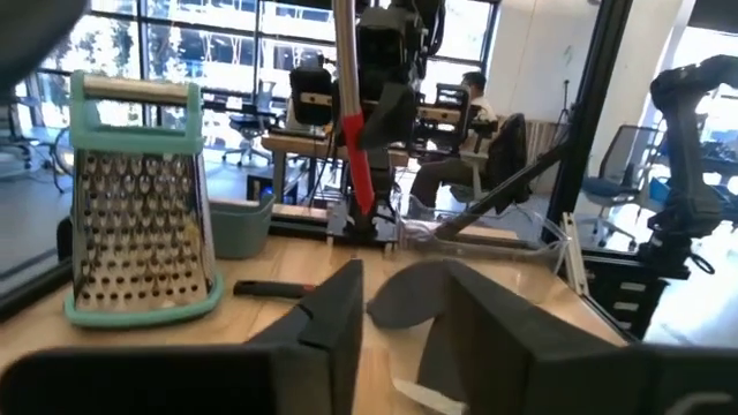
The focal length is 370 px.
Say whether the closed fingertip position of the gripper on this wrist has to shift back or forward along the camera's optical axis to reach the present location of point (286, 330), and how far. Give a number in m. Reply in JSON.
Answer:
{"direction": "back", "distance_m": 0.045}

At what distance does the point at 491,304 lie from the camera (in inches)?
2.95

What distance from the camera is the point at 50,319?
0.395 metres

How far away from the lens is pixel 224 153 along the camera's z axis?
4618 millimetres

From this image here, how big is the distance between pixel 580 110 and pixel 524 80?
158.95 inches

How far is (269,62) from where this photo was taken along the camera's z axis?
14.400 feet

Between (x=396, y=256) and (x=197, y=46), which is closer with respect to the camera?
(x=396, y=256)

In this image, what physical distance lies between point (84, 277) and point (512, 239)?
65.6 cm

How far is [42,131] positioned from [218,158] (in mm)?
1745

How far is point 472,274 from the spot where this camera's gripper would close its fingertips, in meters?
0.023

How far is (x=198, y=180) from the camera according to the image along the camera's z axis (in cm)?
39.7

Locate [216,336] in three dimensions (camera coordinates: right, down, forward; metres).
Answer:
(-0.169, 0.135, 0.403)

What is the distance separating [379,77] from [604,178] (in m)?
3.800

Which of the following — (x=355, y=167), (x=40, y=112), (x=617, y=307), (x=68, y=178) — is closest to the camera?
(x=355, y=167)

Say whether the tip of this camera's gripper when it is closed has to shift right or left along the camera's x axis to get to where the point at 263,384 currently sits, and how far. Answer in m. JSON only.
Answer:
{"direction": "left", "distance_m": 0.020}

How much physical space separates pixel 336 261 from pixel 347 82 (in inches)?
14.93

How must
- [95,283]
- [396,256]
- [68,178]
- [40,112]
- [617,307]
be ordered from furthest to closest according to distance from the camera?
[40,112]
[68,178]
[617,307]
[396,256]
[95,283]

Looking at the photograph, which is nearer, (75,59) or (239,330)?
(239,330)

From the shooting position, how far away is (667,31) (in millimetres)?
3460

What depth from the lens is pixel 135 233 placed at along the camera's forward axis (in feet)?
1.225

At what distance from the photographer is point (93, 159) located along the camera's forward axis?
1.146 ft

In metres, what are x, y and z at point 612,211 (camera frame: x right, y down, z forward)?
(2.344, 0.002, 3.597)

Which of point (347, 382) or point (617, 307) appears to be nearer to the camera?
point (347, 382)

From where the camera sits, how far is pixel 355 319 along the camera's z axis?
3.37 inches

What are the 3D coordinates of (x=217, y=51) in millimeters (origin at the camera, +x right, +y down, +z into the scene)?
(-1809, -1880, 4356)

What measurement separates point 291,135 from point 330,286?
2041 mm

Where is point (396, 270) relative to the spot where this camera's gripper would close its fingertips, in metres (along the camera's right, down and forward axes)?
(0.030, 0.078, 0.505)
